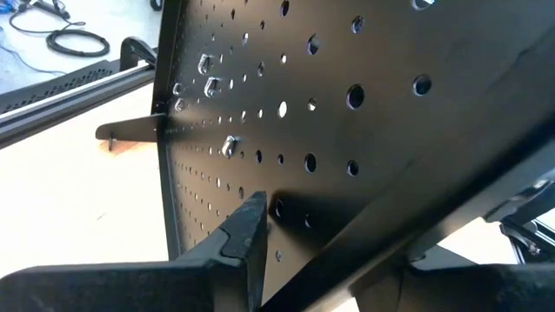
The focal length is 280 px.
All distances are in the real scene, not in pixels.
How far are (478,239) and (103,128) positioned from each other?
0.67m

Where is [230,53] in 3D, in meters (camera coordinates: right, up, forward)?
(-0.027, 0.059, 0.163)

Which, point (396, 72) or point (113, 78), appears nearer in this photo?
point (396, 72)

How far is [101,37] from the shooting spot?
6.481ft

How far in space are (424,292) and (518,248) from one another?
0.74 m

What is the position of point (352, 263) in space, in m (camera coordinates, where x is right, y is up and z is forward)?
(0.018, -0.025, 0.066)

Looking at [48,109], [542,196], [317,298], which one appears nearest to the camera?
[317,298]

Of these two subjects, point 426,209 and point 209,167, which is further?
point 209,167

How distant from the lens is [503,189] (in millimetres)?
48

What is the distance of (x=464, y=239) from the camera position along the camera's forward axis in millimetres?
520

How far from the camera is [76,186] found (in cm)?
29.3

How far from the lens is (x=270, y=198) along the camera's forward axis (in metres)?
0.11

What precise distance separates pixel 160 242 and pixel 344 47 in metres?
0.28

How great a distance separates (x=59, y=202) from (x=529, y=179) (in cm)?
34.5

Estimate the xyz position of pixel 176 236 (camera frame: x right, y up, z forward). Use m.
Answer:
(-0.090, -0.072, 0.251)

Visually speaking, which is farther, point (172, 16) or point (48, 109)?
point (48, 109)

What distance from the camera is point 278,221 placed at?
10.7 centimetres

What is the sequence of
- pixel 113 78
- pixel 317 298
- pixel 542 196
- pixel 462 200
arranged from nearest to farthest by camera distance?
pixel 462 200 → pixel 317 298 → pixel 113 78 → pixel 542 196

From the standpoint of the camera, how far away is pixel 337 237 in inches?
2.72

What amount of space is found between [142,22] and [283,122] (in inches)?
108.07

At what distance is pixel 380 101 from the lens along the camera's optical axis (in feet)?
0.22

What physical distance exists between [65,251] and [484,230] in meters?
0.70

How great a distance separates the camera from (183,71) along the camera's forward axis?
0.880 feet
